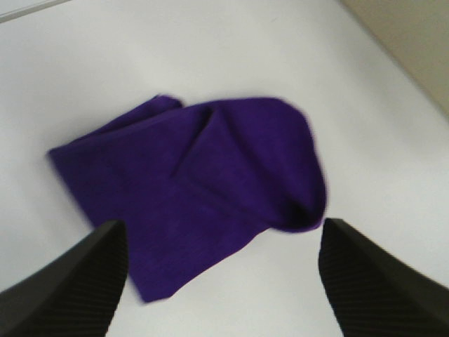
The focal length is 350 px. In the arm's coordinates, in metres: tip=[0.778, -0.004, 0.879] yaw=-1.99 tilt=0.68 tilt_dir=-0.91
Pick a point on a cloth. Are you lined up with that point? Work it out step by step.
Cloth: at (200, 177)
Where the gripper would land, going straight down: (147, 237)
Error right in the image ≈ 0.038 m
Error up in the image ≈ 0.047 m
Image right, in the arm's axes = (cos(yaw), sin(yaw)) = (cos(-1.99), sin(-1.99)) = (-0.407, -0.913)
Image up, in the arm's axes = (-sin(yaw), cos(yaw)) = (0.913, -0.407)
Move = error right × image right + error up × image up = 0.038 × (-0.407, -0.913) + 0.047 × (0.913, -0.407) = (0.027, -0.054) m
Target = tip + move = (0.778, -0.004) + (0.027, -0.054) = (0.805, -0.058) m
Length of the move = √(0.027² + (-0.054)²) = 0.060 m
Lined up (within 0.02 m)? 0.060 ≥ 0.02, so no
